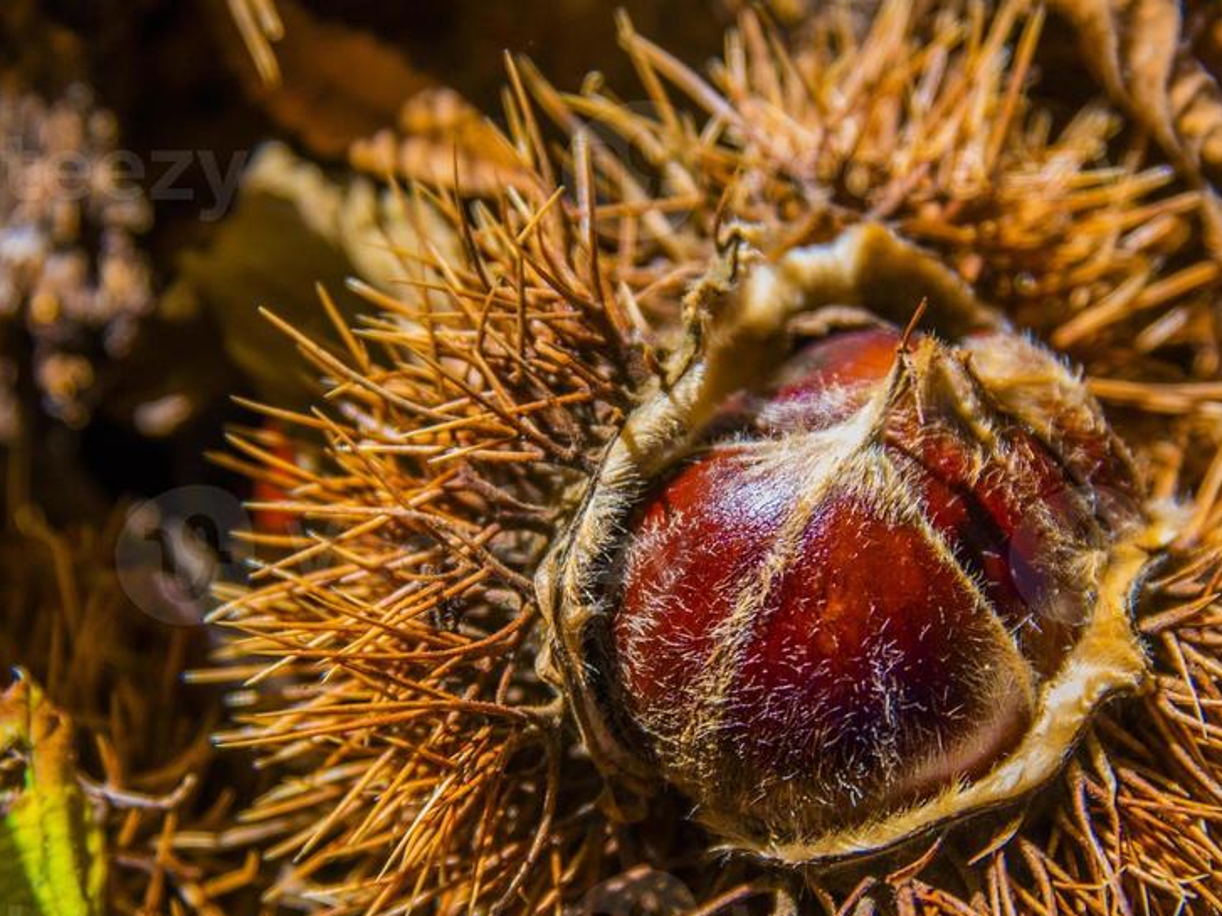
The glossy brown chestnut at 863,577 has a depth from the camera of 14 cm.
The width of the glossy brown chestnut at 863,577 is 3 cm.
